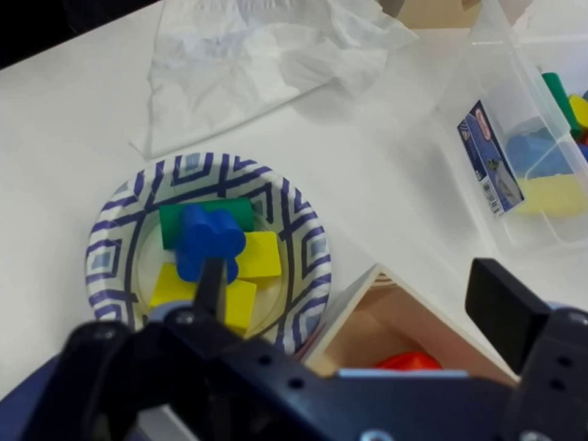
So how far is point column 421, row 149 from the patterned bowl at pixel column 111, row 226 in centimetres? 26.8 centimeters
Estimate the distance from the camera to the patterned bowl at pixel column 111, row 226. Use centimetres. 26.2 centimeters
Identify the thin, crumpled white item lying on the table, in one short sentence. It is a plastic bag.
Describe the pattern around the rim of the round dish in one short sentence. The rim has a dark blue and white geometric pattern of angular lines and nested shapes.
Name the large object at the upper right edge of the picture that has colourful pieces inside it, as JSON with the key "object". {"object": "clear plastic container"}
